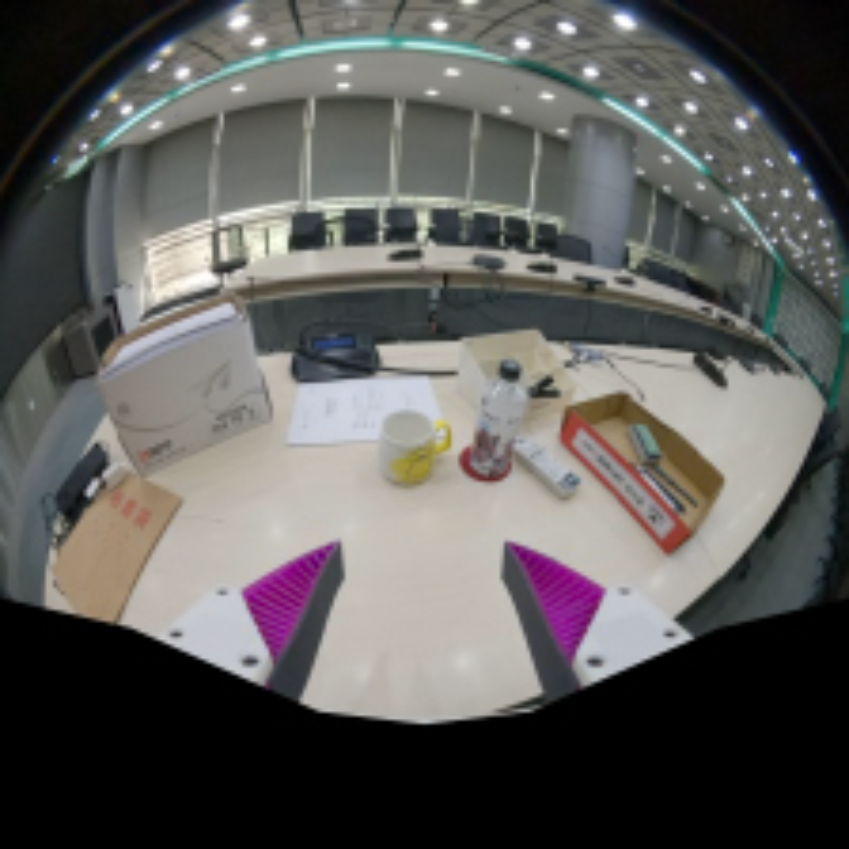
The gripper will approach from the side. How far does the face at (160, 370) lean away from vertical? around 1°
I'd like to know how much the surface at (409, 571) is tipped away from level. around 0°
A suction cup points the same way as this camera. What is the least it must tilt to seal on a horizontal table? around 51°
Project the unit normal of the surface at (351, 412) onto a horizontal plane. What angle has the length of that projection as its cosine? around 89°
